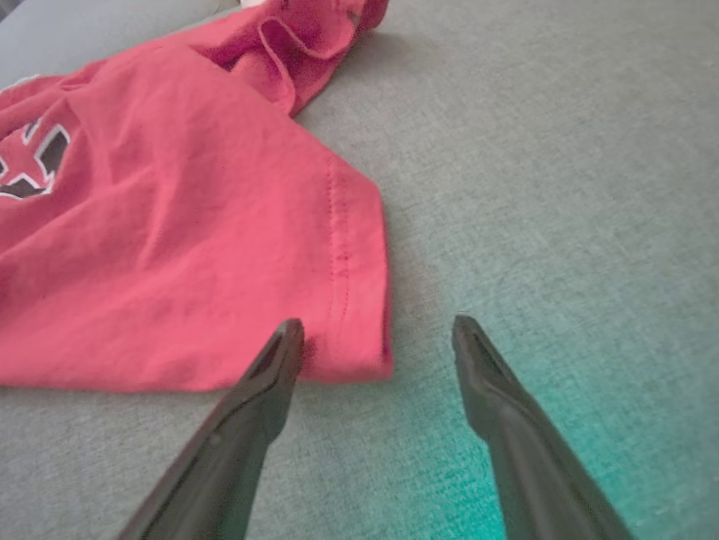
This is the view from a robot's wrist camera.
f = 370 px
distance camera point (637, 262)
Answer in cm.
From where the picture was taken, point (637, 262) is about 11 centimeters away.
What distance is point (63, 508) from the camera at? Answer in cm.
Point (63, 508) appears at a camera distance of 10 centimeters.
In this picture, how far from the camera is point (70, 398)? Answer in cm.
Point (70, 398) lies at roughly 12 centimeters from the camera.
how far away is point (443, 472) from point (70, 398)
Answer in cm.
Point (443, 472) lies at a distance from point (70, 398) of about 12 centimeters.
Depth ordering question: point (284, 72) in front of point (443, 472) relative to the camera?
No
